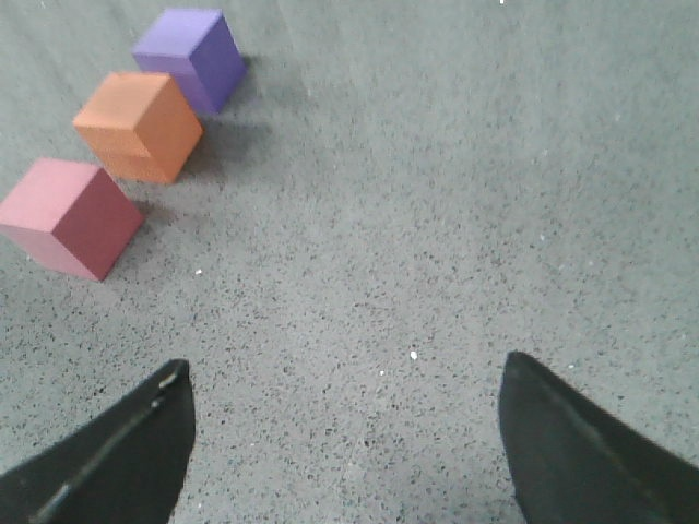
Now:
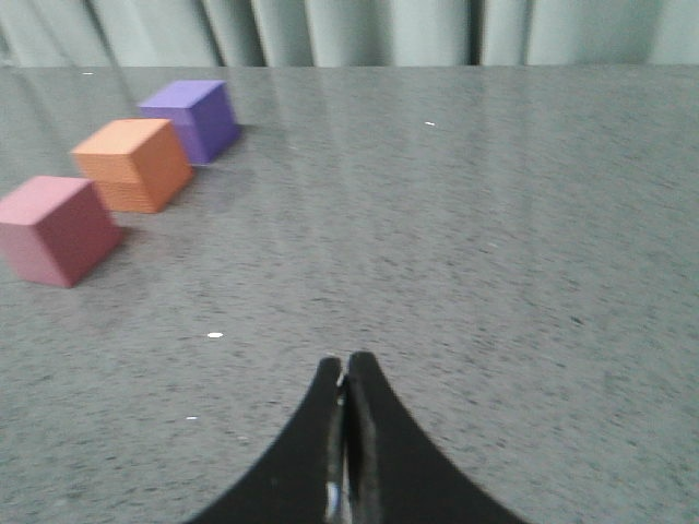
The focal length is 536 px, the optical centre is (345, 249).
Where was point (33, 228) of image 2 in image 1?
[54, 233]
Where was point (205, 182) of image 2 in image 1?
[219, 142]
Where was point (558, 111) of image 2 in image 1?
[610, 46]
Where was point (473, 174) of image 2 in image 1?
[516, 137]
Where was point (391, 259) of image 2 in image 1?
[433, 254]
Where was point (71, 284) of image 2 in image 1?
[101, 277]
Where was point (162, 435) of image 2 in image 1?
[227, 462]
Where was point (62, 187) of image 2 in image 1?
[72, 177]
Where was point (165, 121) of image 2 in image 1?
[166, 78]
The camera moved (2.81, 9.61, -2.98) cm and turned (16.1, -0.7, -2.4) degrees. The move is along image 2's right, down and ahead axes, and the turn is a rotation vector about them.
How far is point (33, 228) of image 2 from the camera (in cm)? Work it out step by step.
In image 1: (54, 233)
Lens distortion: small
Without the rotation = (54, 233) rotated by (-16.1, 0.7, 2.4) degrees = (52, 373)
Parallax in y = 373 - 228 = 145 px
Pixels from centre = 373 - 249 = 124 px
Depth = (focal length * move down - pixels from centre * move ahead) / parallax = (536 * 9.61 - 124 * (-2.98)) / 145 = (5150.96 - (-369.52)) / 145 = 5520.48 / 145 = 38.1 cm
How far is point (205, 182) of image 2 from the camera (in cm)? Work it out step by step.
In image 1: (219, 142)
Lens distortion: small
Without the rotation = (219, 142) rotated by (-16.1, 0.7, 2.4) degrees = (229, 289)
Parallax in y = 289 - 182 = 107 px
Pixels from centre = 289 - 249 = 40 px
Depth = (focal length * move down - pixels from centre * move ahead) / parallax = (536 * 9.61 - 40 * (-2.98)) / 107 = (5150.96 - (-119.2)) / 107 = 5270.16 / 107 = 49.3 cm
